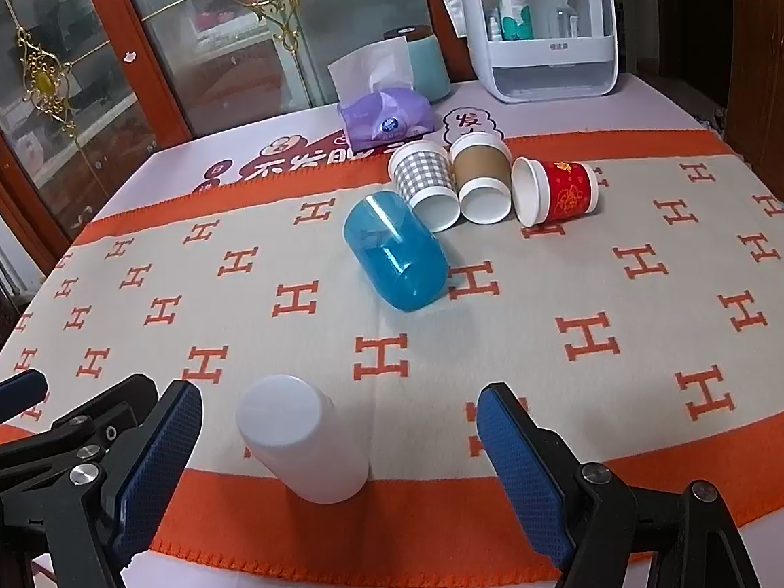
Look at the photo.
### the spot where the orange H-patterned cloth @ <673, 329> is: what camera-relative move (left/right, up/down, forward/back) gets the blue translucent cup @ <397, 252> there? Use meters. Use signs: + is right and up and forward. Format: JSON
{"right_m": 0.235, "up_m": -0.065, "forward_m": -0.082}

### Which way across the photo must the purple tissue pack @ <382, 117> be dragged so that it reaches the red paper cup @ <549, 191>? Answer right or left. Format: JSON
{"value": "right"}

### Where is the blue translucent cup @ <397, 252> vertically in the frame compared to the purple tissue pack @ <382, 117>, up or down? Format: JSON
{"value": "down"}

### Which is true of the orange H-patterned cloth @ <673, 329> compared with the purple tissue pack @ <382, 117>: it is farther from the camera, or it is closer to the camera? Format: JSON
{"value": "closer"}

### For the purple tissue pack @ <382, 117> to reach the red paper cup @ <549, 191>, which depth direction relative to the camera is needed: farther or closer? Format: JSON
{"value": "closer"}

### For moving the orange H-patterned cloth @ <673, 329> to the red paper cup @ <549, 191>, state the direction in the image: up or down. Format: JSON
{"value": "up"}

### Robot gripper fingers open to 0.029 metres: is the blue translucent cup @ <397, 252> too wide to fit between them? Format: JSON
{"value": true}

